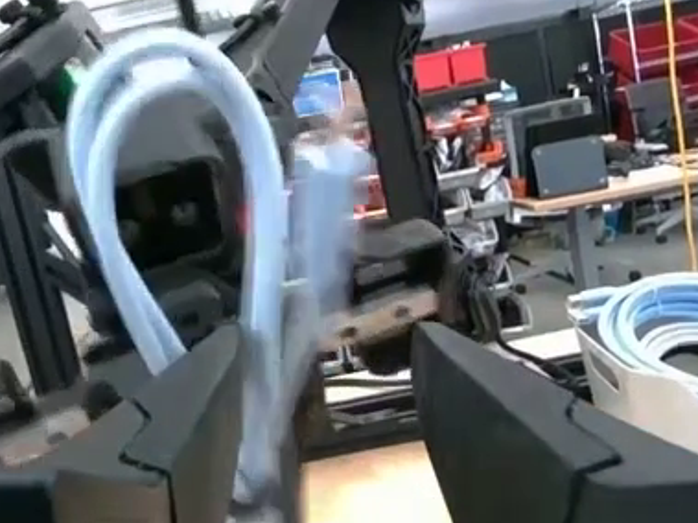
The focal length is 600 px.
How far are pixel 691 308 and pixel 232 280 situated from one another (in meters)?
0.48

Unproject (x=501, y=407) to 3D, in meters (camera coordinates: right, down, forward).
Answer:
(0.018, 0.018, 0.076)

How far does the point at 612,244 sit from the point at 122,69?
14.690ft

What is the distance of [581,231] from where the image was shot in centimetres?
304.7

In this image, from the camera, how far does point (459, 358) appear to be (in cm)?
9.0

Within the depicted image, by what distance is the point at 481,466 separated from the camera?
0.268 feet

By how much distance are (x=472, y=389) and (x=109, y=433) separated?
0.05m

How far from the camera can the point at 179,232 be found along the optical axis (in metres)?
0.18

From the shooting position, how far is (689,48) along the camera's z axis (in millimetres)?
3581

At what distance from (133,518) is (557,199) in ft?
7.68

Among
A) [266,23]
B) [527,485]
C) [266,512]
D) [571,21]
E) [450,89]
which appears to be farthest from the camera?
[571,21]

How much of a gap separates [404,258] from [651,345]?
38.6 cm

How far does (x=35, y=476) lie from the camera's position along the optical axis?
3.4 cm

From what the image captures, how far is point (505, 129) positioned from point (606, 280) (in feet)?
5.25

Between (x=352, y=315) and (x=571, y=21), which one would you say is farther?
(x=571, y=21)

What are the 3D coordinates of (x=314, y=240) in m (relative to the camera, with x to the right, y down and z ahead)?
(-0.008, -0.005, 0.131)

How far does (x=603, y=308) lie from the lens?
541mm

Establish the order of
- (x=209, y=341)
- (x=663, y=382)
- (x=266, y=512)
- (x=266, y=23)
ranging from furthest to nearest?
1. (x=663, y=382)
2. (x=266, y=23)
3. (x=266, y=512)
4. (x=209, y=341)

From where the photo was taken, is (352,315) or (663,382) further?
(663,382)

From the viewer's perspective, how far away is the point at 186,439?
6.3 centimetres

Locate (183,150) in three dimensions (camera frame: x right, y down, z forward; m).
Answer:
(-0.048, -0.032, 0.166)

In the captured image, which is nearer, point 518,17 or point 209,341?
point 209,341

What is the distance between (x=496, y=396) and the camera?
0.256ft
